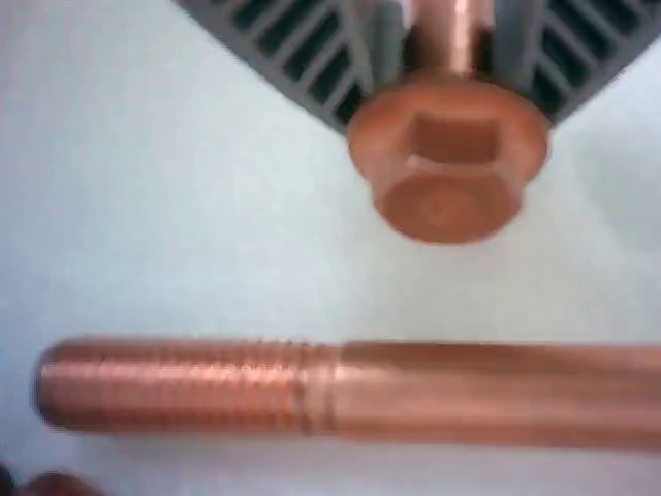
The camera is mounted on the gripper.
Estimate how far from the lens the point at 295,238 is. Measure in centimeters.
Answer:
Approximately 13 centimetres.
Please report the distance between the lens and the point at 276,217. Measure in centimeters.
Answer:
Its depth is about 13 centimetres.
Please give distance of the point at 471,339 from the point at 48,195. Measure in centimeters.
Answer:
I'd say 13 centimetres.
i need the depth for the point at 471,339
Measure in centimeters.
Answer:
14 centimetres from the camera.
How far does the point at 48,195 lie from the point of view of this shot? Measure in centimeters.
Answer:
I'd say 13 centimetres.
